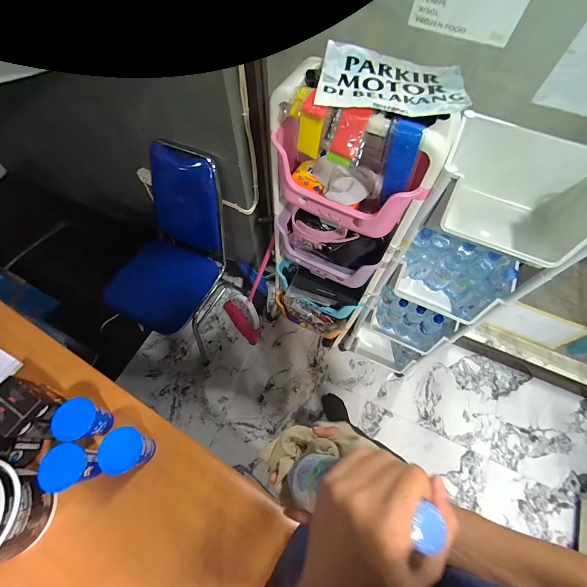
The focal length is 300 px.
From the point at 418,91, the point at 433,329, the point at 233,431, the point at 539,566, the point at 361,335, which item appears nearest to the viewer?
the point at 539,566

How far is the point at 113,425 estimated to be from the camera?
0.77 meters

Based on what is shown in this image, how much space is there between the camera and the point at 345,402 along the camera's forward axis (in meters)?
1.61

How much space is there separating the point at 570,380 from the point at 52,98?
11.475 feet

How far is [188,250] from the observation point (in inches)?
67.71

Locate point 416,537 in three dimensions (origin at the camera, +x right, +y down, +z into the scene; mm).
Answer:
(86, 169, 205)

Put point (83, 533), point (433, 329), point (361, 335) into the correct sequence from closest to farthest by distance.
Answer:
1. point (83, 533)
2. point (433, 329)
3. point (361, 335)

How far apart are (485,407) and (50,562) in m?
1.90

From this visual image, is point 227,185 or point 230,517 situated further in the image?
point 227,185

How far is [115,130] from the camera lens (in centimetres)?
191.0

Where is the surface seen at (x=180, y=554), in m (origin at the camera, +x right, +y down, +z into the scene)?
(-0.243, 0.562, 0.638)

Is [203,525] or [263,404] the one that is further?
[263,404]

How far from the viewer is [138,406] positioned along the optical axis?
804mm

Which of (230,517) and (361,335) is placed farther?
(361,335)

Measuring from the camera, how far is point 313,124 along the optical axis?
2.002ft

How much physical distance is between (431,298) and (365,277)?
26.0 centimetres

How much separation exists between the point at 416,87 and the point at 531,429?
1.88m

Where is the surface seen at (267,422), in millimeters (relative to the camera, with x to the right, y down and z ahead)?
(-137, 674, 1545)

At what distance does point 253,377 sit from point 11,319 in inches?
41.53

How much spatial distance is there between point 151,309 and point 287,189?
1.30 m

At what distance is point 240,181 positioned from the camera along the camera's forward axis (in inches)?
47.73

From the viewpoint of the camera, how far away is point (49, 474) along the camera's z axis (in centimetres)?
60.7

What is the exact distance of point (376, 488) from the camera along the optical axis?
0.22 metres
